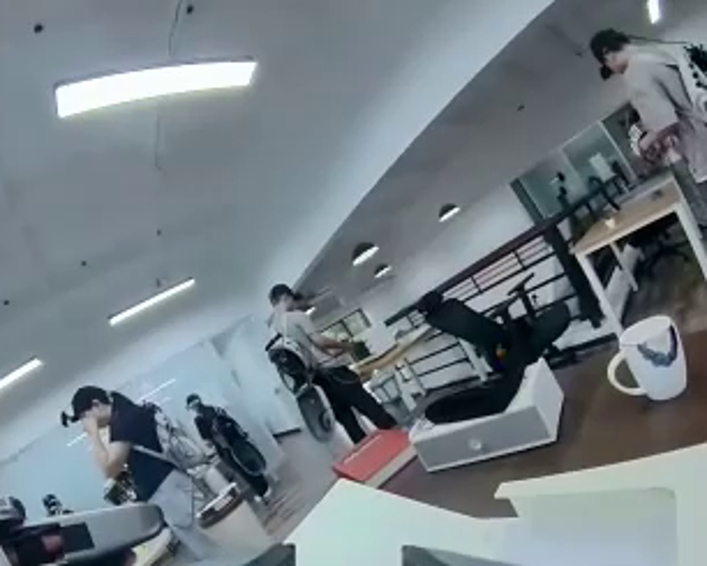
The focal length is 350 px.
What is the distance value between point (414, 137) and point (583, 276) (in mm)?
1752

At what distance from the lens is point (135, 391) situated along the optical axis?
179.64 inches

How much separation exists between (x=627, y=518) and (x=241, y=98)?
391.6 cm

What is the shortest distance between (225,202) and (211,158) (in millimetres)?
979

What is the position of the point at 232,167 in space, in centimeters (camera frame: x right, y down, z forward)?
(-144.1, -144.1, 418.9)

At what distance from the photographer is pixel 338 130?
3.48 metres

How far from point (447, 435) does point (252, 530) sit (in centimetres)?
36.6

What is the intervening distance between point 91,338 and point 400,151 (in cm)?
509.0

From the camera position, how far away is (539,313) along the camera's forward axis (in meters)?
2.23

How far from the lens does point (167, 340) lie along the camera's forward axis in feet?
16.92

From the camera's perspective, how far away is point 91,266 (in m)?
3.98

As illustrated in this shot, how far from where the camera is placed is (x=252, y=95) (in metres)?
3.35

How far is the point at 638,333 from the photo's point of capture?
1.272ft

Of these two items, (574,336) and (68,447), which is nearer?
(574,336)

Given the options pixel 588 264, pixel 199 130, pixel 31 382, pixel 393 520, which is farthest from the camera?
pixel 31 382

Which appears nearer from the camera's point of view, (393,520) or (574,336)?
(393,520)

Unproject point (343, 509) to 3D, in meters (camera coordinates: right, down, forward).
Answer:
(-0.014, 0.329, 0.437)

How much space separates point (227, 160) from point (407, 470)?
4.16m

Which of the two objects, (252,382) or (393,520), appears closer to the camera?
(393,520)

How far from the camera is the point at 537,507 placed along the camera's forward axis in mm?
292

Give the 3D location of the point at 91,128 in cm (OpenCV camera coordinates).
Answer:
(-214.4, -142.3, 254.1)

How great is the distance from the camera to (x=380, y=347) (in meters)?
2.92

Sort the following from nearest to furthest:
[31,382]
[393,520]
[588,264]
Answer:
[393,520] → [588,264] → [31,382]
